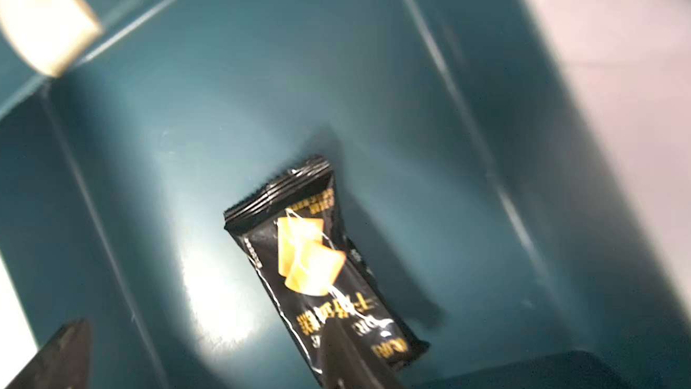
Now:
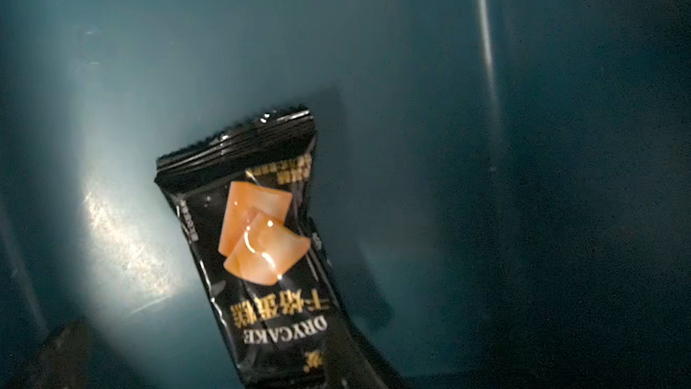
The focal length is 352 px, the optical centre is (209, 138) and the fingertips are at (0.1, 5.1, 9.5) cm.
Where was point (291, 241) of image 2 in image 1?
[331, 256]
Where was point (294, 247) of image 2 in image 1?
[335, 261]
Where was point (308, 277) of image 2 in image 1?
[350, 283]
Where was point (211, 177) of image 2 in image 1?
[263, 218]
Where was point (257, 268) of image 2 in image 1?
[310, 283]
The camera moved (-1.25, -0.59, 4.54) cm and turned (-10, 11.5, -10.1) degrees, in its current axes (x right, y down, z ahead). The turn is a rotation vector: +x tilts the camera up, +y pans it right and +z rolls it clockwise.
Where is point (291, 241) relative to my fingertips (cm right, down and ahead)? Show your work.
In image 1: (331, 256)
Lens distortion: small
Without the rotation = (331, 256) rotated by (10, -11.5, 10.1) degrees = (238, 199)
Parallax in x = 238 − 291 = -53 px
Pixels from centre = 238 − 209 = 29 px
Depth = (focal length × move right − pixels from centre × move ahead) ÷ parallax = (352 × (-1.25) − 29 × 4.54) ÷ (-53) = (-440 − 131.66) ÷ (-53) = -571.66 ÷ (-53) = 10.8 cm
Right of the camera ≈ 2.5 cm
Down from the camera ≈ 2.9 cm
Offset = (right, down, depth) − fingertips = (2.5, 2.9, 10.8) − (0.1, 5.1, 9.5) = (2.4, -2.2, 1.3) cm
Would closing now pinch that exact spot? no
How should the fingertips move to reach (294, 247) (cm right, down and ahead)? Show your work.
In image 1: (335, 261)
Lens distortion: small
Without the rotation = (335, 261) rotated by (10, -11.5, 10.1) degrees = (240, 204)
Parallax in x = 240 − 294 = -54 px
Pixels from centre = 240 − 209 = 31 px
Depth = (focal length × move right − pixels from centre × move ahead) ÷ parallax = (352 × (-1.25) − 31 × 4.54) ÷ (-54) = (-440 − 140.74) ÷ (-54) = -580.74 ÷ (-54) = 10.8 cm
Right of the camera ≈ 2.6 cm
Down from the camera ≈ 3.1 cm
Offset = (right, down, depth) − fingertips = (2.6, 3.1, 10.8) − (0.1, 5.1, 9.5) = (2.5, -2.0, 1.3) cm
Would closing now pinch that exact spot? no
